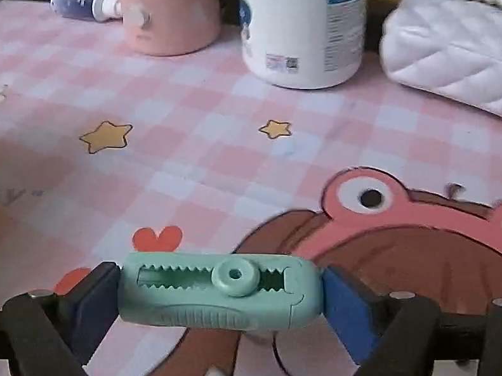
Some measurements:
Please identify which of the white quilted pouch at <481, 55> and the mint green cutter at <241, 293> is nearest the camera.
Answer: mint green cutter
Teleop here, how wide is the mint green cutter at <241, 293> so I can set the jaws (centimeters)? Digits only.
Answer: 2.0
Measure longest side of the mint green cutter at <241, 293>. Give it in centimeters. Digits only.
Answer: 5.5
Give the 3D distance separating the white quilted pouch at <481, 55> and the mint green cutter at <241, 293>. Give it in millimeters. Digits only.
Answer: 232
